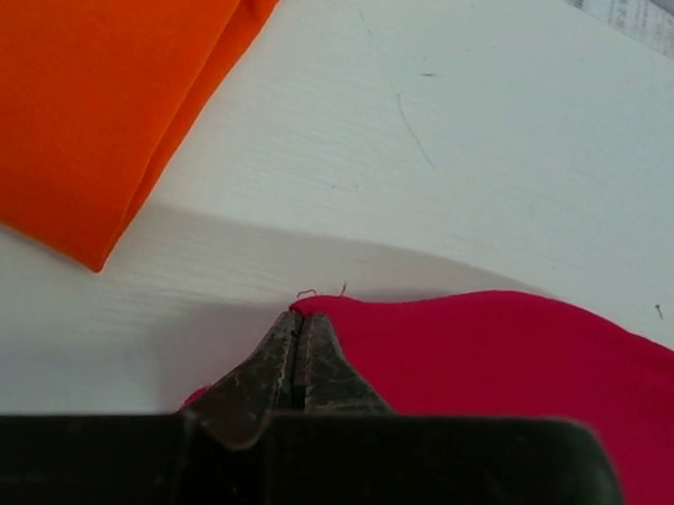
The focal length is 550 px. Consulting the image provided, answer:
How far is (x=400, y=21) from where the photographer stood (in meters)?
0.274

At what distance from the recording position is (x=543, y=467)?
1.28 inches

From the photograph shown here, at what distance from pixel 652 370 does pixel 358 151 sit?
20.4 cm

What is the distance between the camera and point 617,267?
317 mm

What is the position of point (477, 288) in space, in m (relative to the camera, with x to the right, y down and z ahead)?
(0.069, 0.018, 0.271)

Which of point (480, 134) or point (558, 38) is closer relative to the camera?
point (480, 134)

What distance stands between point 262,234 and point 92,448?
0.196 metres

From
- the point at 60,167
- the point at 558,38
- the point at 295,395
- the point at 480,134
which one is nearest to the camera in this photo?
the point at 295,395

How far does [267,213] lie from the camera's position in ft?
0.753

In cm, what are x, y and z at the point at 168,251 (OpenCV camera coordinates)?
(-6.5, -0.1, 21.0)

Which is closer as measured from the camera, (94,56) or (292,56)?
(94,56)

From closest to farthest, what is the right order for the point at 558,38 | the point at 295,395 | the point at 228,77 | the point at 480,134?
1. the point at 295,395
2. the point at 228,77
3. the point at 480,134
4. the point at 558,38

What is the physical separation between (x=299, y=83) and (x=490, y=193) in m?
0.112

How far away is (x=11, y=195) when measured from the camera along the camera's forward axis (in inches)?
6.69

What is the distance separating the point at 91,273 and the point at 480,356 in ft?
0.574

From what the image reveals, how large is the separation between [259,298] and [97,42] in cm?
10.9

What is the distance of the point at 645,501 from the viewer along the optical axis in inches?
11.76

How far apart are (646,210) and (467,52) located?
15.0cm

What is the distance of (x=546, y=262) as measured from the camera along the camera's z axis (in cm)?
29.4

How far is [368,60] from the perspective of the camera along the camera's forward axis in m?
0.262

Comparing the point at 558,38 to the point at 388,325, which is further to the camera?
the point at 558,38

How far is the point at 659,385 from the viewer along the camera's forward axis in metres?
0.304

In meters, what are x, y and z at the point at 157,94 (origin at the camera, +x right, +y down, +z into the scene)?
(-0.061, -0.054, 0.187)
